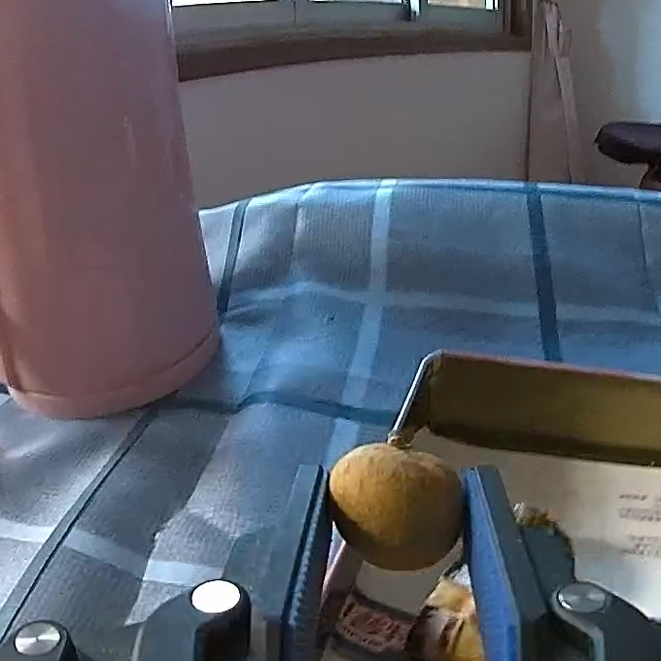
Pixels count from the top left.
- Which is closer to where the photo was taken from, the small brown round fruit at 398,507 or the pink kettle at 47,55?
- The small brown round fruit
- Before the grasp: does the small brown round fruit at 398,507 fit within a 3.6 centimeters grip aperture?
- Yes
